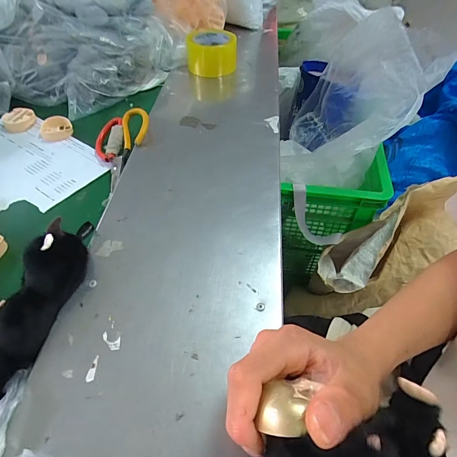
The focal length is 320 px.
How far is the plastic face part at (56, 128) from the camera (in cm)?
59.9
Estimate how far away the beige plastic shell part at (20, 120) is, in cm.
61.3
